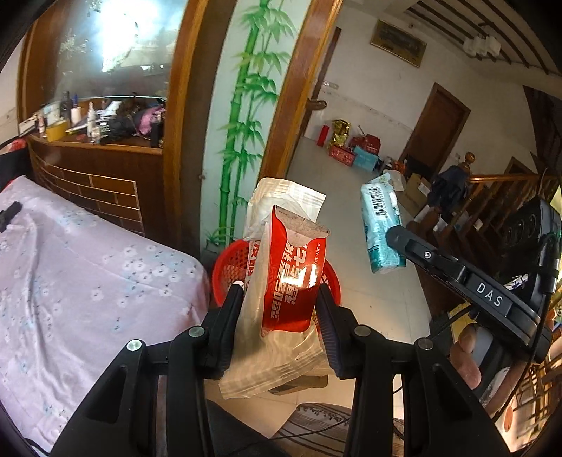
Q: Longest side of the red wet-wipe packet seen at (295, 265) — how long? (in cm)
A: 6
Q: For the log: distance between the red wet-wipe packet seen at (295, 265) and the pale floral cloth seen at (106, 303)? (in cm)
A: 33
Q: Which one is closer to the lens, the red wet-wipe packet seen at (295, 265) or the pale floral cloth seen at (106, 303), in this image?
A: red wet-wipe packet
